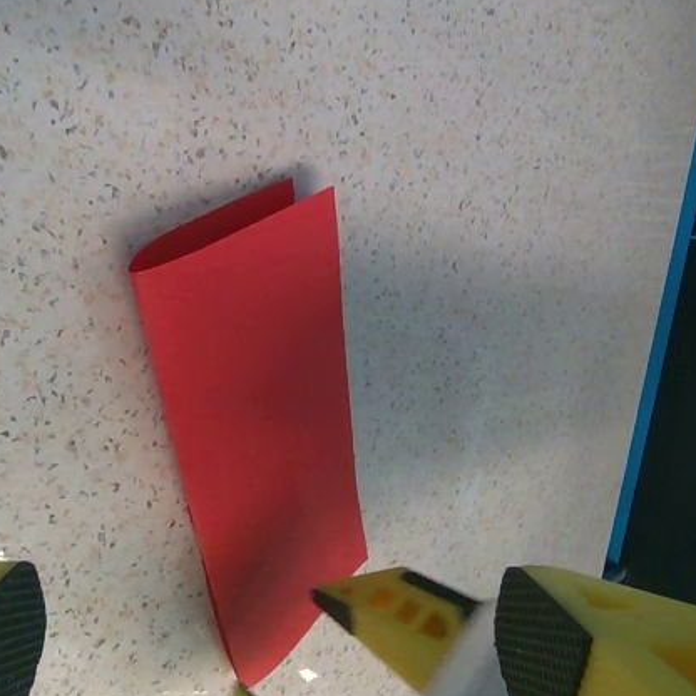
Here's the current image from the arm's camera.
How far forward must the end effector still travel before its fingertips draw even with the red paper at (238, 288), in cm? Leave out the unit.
15.6

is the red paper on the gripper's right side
nope

